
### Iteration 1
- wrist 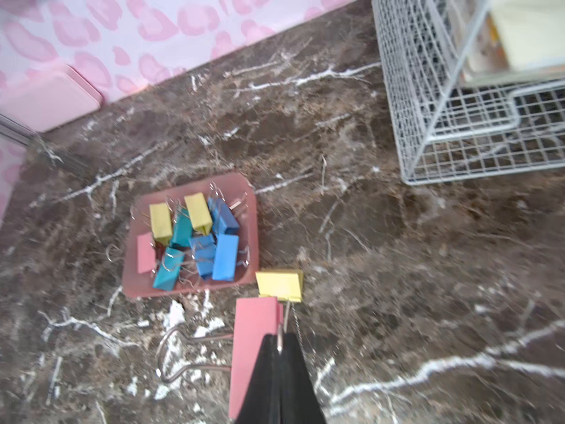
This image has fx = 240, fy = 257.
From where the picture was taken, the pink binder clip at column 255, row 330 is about 12.0 centimeters away.
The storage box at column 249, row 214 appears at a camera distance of 31.5 centimeters.

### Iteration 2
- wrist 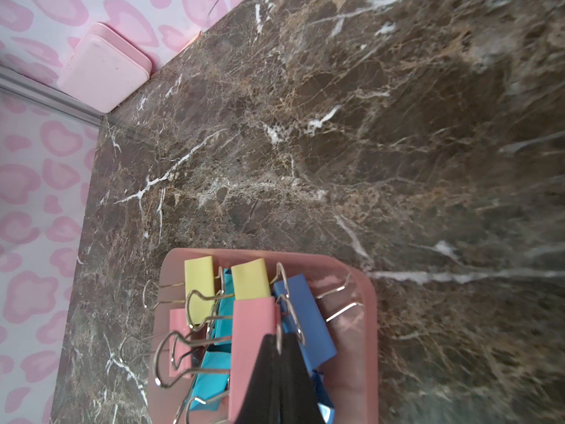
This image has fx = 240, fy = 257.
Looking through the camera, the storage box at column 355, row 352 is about 14.8 centimeters away.
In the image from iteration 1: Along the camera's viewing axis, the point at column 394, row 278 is 25.3 centimeters out.
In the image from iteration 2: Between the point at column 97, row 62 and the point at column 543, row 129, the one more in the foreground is the point at column 543, row 129.
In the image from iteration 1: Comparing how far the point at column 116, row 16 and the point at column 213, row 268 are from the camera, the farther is the point at column 116, row 16.
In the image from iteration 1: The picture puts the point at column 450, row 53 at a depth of 14.0 centimeters.
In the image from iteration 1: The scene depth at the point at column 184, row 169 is 38.9 centimeters.
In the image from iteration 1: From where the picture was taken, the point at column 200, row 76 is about 45.2 centimeters away.
